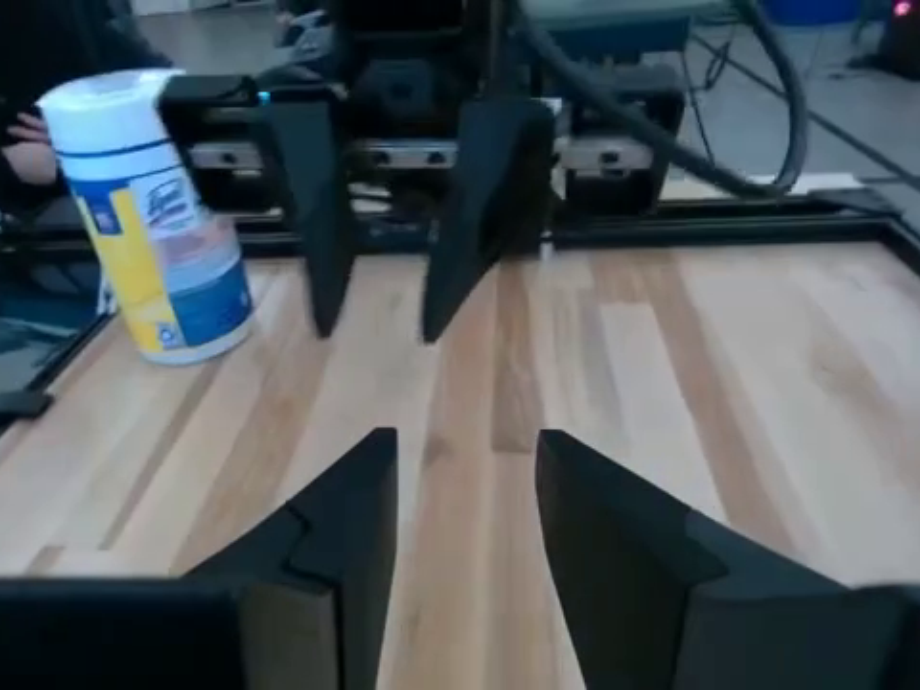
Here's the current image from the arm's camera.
Tell me how the hand must move, in its own frame, to be at the white cap at (x=98, y=112).
A. right 215 millimetres / down 58 millimetres / forward 340 millimetres B. right 215 millimetres / up 58 millimetres / forward 340 millimetres C. left 215 millimetres / down 58 millimetres / forward 340 millimetres D. left 215 millimetres / up 58 millimetres / forward 340 millimetres
D

